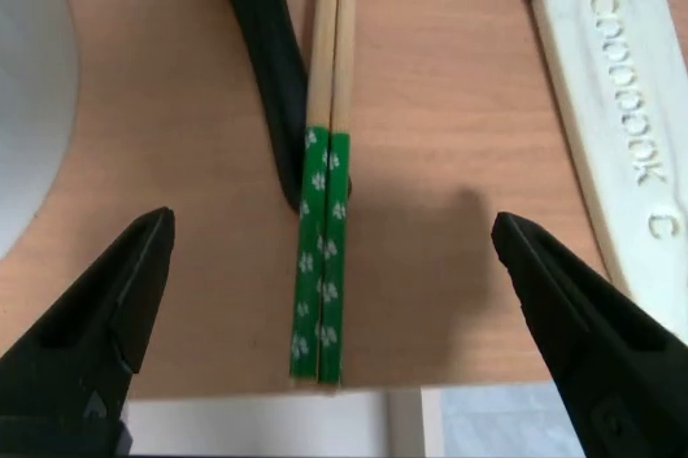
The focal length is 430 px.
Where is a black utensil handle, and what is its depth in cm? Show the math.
Location: (270, 117)
Edges: (262, 105), (305, 93)
Size in the image = √((305 - 262)² + (105 - 93)²) = 45 px
Physical size ≈ 1.5 cm
Distance = focal length · physical size / size in the image = 430 · 1.5 / 45 = 14.3 cm
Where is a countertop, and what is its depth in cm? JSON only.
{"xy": [451, 312], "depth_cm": 14.2}
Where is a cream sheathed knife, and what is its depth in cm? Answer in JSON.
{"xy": [619, 169], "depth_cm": 14.3}
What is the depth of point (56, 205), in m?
0.137
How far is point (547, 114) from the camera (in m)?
0.153
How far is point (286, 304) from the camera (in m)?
0.139
